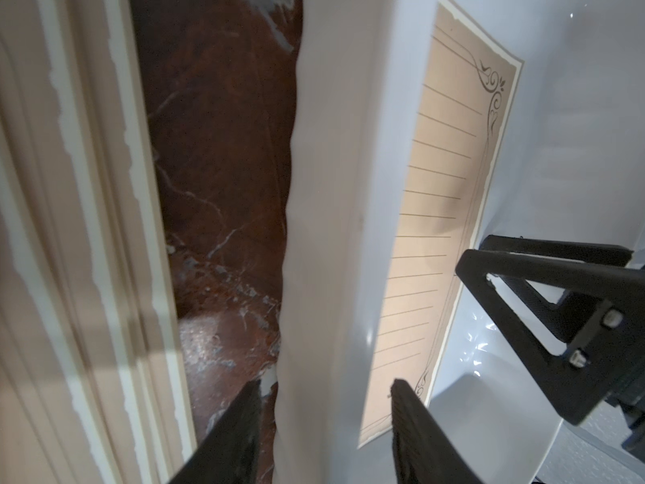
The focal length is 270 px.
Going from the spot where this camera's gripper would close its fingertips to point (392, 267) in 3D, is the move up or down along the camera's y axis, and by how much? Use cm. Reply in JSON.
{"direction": "up", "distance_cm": 3.6}

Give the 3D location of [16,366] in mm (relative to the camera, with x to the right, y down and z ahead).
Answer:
(-89, 34, 80)

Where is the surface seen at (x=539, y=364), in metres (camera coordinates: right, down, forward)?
(0.102, 0.054, 0.126)

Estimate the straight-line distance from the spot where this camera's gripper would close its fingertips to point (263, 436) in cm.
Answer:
7.7

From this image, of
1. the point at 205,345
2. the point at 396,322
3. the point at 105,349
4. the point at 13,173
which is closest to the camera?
the point at 13,173

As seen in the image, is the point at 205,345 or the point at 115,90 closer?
the point at 115,90

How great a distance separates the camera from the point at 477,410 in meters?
0.243

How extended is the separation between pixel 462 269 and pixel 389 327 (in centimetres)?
5.4

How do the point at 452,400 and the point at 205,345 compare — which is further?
the point at 452,400

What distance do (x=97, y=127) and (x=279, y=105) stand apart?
0.056 m

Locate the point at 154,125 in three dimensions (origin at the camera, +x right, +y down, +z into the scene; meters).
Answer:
(-0.052, -0.034, 0.084)

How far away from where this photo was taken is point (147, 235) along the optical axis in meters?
0.087

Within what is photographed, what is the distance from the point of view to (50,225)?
75 mm

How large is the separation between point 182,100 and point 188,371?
9.7 centimetres

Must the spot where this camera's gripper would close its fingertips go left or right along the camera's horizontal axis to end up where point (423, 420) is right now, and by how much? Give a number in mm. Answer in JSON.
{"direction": "right", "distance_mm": 26}

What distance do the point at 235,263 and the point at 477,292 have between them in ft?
0.418

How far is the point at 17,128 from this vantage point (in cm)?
6.7

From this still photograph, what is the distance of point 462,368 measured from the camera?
0.248 meters

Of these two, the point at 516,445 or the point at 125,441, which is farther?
the point at 516,445

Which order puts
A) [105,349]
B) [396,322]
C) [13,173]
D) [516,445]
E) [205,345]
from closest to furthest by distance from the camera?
[13,173] → [105,349] → [205,345] → [396,322] → [516,445]

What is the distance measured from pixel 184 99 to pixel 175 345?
8.0 cm

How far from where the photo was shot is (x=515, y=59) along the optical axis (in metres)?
0.158

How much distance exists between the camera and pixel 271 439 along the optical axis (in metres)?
0.149

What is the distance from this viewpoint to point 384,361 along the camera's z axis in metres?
0.176

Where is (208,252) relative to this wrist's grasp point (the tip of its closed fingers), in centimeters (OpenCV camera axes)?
(-4.5, -4.6, 0.8)

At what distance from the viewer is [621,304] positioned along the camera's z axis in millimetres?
104
